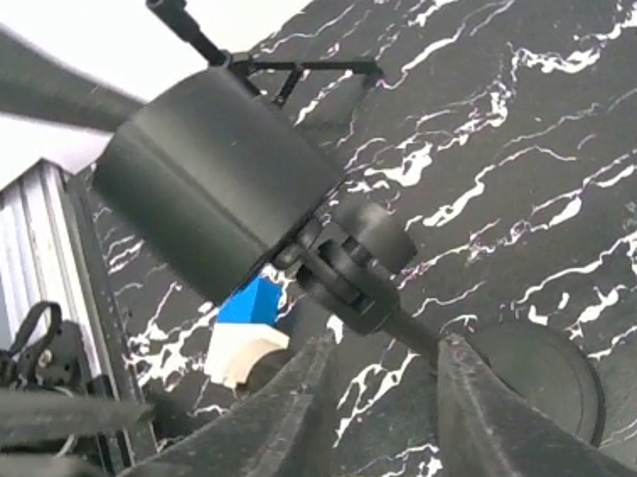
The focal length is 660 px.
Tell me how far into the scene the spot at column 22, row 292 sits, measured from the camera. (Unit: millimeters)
700
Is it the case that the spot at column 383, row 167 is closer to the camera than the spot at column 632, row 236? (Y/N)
N
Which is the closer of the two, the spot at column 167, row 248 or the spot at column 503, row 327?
spot at column 167, row 248
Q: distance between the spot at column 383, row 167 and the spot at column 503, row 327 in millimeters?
174
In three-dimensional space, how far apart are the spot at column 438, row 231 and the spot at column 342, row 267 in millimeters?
266
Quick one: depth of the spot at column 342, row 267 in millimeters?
233
